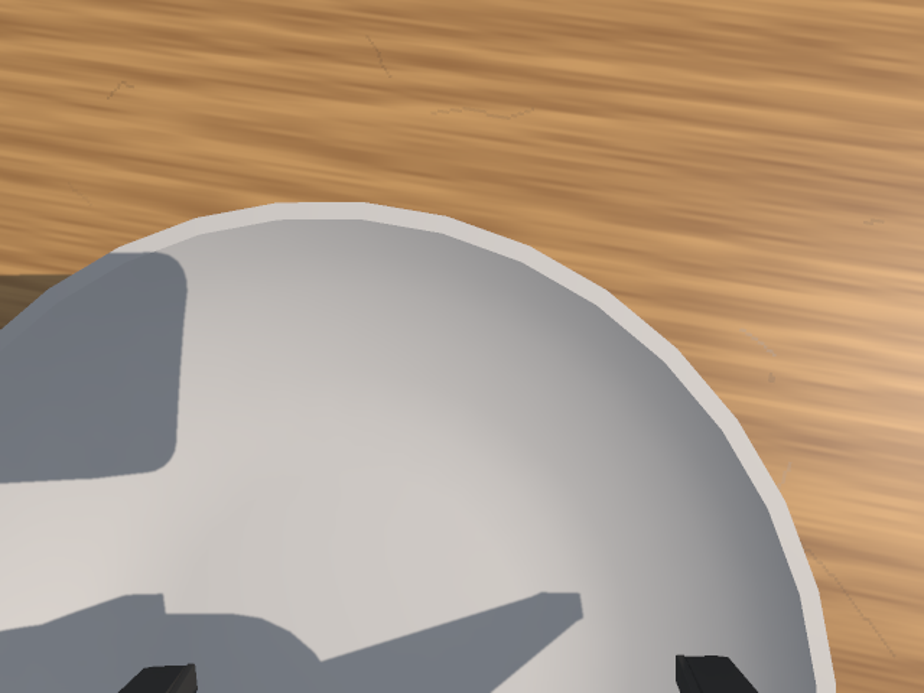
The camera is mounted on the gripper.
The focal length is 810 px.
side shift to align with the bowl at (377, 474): Left: 1.4 cm
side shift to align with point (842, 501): Right: 7.8 cm
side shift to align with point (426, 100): Left: 0.5 cm
